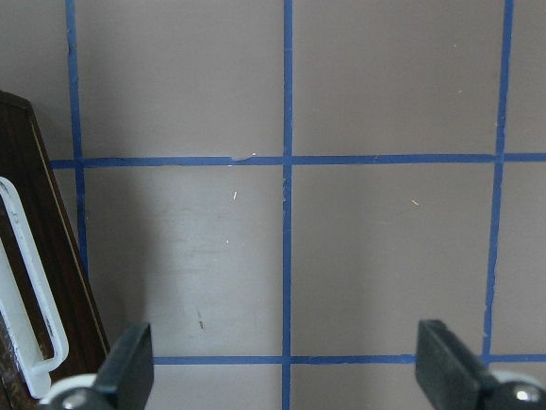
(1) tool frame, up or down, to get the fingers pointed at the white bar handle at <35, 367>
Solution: down
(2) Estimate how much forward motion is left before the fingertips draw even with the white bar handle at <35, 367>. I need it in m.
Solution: about 0.172m
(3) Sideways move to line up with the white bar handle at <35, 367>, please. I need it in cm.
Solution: left: 19.0cm
